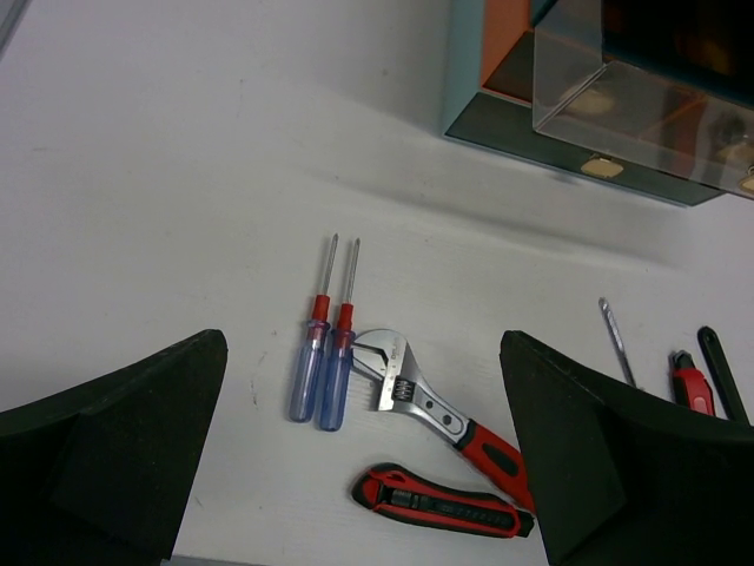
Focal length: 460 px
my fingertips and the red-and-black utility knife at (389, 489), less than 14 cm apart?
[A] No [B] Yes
[A] No
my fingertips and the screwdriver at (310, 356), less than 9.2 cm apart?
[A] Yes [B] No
[B] No
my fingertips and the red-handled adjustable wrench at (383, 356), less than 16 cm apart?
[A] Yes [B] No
[B] No
